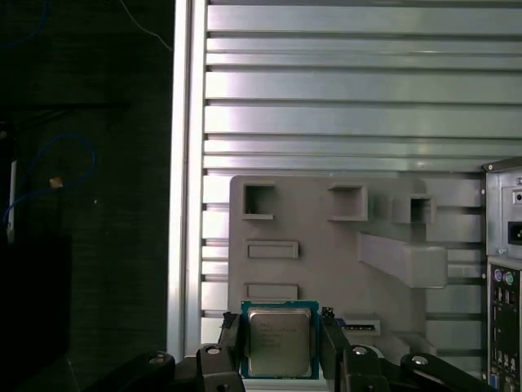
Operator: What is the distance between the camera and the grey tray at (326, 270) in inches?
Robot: 14.0
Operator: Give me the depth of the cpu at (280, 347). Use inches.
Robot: 5.9
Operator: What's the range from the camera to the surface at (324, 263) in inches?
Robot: 14.0
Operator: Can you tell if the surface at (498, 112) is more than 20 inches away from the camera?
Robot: No.
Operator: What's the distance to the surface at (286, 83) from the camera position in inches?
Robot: 14.6
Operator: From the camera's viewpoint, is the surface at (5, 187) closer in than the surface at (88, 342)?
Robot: Yes.
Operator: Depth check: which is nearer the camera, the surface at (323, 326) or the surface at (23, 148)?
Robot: surface at (323, 326)
